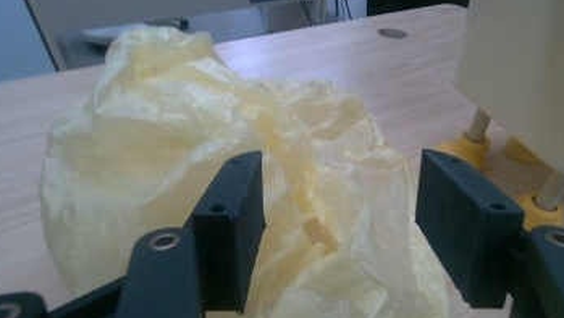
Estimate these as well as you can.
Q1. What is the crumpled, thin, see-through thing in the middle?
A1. A plastic bag

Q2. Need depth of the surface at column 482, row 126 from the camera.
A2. 10.7 inches

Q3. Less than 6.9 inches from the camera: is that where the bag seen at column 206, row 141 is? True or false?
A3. true

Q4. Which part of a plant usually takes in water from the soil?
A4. The roots

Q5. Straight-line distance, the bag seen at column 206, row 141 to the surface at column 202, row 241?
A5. 2.5 inches

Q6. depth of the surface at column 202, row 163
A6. 4.9 inches

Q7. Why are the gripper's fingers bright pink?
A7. They aren't pink; they're dark, nearly black.

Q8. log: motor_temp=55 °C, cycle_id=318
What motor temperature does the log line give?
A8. The log gives a motor temperature of 55 °C.

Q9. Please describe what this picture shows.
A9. A crumpled, pale yellow plastic bag sits on a light wooden table between two dark gripper fingers, with a white object on yellow-footed legs at the right.

